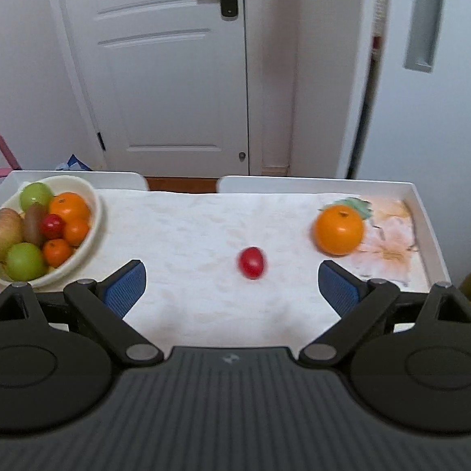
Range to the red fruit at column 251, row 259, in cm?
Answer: 31.7cm
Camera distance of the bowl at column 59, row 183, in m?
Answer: 0.416m
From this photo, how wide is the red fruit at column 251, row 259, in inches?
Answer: 1.1in
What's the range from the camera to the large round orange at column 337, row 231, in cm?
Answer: 31.6cm
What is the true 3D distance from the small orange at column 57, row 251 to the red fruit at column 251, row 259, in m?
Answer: 0.231m
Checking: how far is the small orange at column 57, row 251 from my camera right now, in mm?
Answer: 320mm
